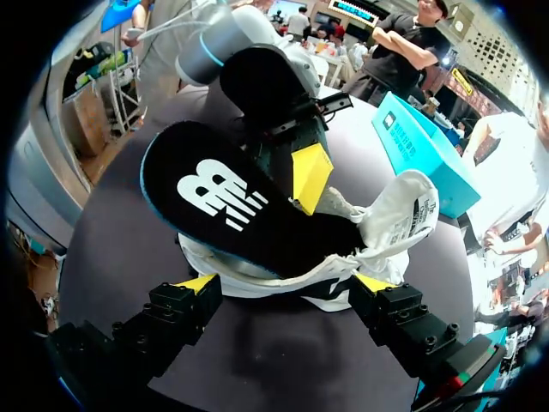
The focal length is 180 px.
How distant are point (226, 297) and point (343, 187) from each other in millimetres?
265

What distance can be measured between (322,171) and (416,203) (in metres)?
0.081

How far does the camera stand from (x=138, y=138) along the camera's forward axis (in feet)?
0.861

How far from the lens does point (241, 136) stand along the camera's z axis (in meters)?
0.326

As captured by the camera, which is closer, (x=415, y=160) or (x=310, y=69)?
(x=310, y=69)

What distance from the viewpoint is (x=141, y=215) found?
19.8cm

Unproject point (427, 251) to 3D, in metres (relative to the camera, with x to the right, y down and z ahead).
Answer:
(0.311, 0.090, 0.301)

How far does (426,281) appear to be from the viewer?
10.24 inches

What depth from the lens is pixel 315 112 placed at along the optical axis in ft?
0.449

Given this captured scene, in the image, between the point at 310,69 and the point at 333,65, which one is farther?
the point at 333,65

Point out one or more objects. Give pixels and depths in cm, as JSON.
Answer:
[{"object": "insole", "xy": [224, 202], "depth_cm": 7.6}]

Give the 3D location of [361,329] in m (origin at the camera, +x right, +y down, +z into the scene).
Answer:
(0.104, 0.163, 0.195)

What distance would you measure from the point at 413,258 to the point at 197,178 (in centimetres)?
37.0

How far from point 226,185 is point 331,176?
0.912ft

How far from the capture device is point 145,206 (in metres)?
0.206

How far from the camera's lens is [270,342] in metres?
0.167

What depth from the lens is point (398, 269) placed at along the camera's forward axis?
0.179 m

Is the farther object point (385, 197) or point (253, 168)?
point (385, 197)
